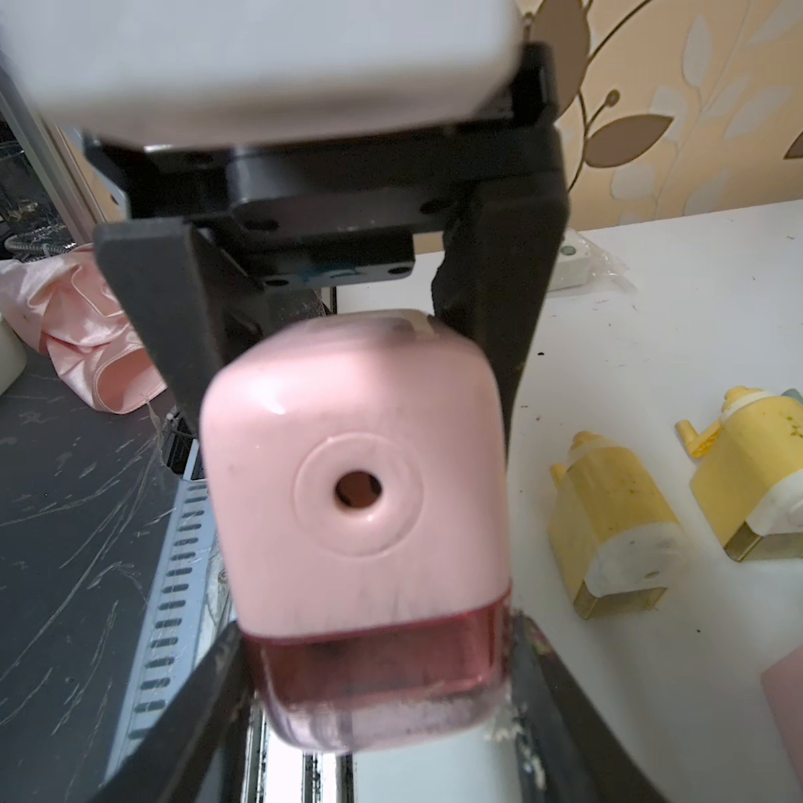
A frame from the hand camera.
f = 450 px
Tell the distance of the fingers tips to the pink sharpener located at [352, 416]. I need it in cm.
Answer:
5.1
